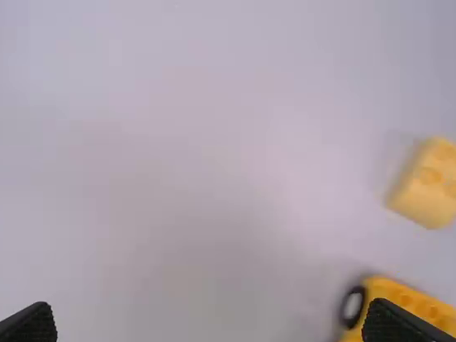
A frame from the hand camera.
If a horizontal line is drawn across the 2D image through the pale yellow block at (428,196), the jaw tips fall below it.
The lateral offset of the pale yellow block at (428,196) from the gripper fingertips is 12.9 centimeters right.
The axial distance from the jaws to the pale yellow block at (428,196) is 10.1 centimeters.
